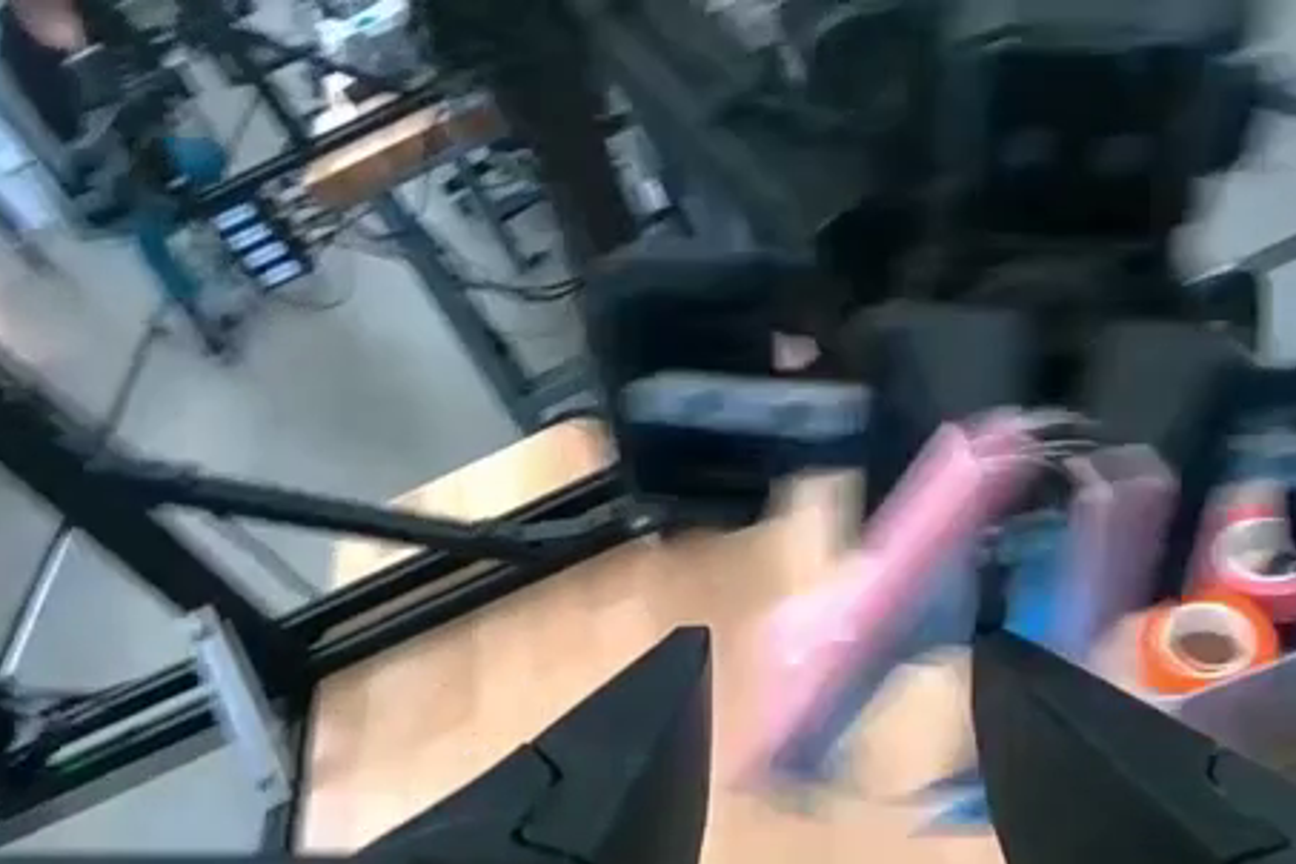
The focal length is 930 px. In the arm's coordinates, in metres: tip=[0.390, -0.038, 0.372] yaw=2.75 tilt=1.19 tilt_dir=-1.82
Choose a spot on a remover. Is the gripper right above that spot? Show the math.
Remover: pixel (885, 585)
Where the gripper would land: (854, 669)
Offset right in the image ≈ 0.006 m
Offset up in the image ≈ 0.004 m
Image right, in the arm's axes = (cos(yaw), sin(yaw)) = (cos(2.75), sin(2.75)) = (-0.924, 0.382)
Image up, in the arm's axes = (-sin(yaw), cos(yaw)) = (-0.382, -0.924)
Move = offset right * image right + offset up * image up = 0.006 * (-0.924, 0.382) + 0.004 * (-0.382, -0.924) = (-0.007, -0.001) m
Goal = tip + move = (0.390, -0.038) + (-0.007, -0.001) = (0.383, -0.039) m
Length of the move = sqrt((-0.007)^2 + (-0.001)^2) = 0.007 m
Lined up (within 0.02 m)? 0.007 < 0.02, so yes
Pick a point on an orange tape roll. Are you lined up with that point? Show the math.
Orange tape roll: pixel (1200, 636)
Where the gripper would land: (854, 669)
Offset right in the image ≈ 0.103 m
Offset up in the image ≈ 0.237 m
Image right, in the arm's axes = (cos(yaw), sin(yaw)) = (cos(2.75), sin(2.75)) = (-0.924, 0.382)
Image up, in the arm's axes = (-sin(yaw), cos(yaw)) = (-0.382, -0.924)
Move = offset right * image right + offset up * image up = 0.103 * (-0.924, 0.382) + 0.237 * (-0.382, -0.924) = (-0.186, -0.180) m
Goal = tip + move = (0.390, -0.038) + (-0.186, -0.180) = (0.204, -0.218) m
Length of the move = sqrt((-0.186)^2 + (-0.180)^2) = 0.259 m
Lined up (within 0.02 m)? 0.259 >= 0.02, so no
